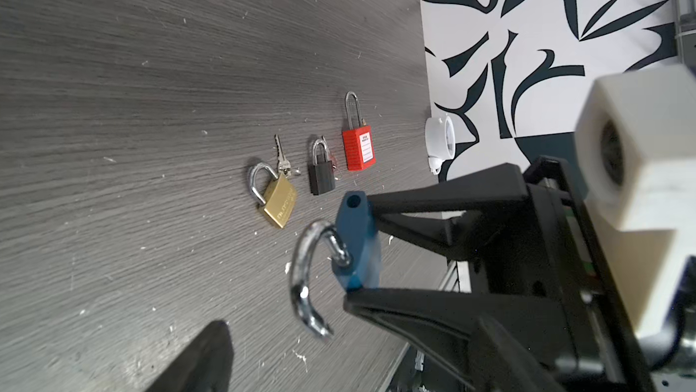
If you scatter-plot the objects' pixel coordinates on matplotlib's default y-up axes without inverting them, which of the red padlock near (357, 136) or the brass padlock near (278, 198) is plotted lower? The red padlock
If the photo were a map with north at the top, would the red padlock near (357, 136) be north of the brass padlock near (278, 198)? Yes
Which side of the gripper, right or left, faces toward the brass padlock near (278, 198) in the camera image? Left
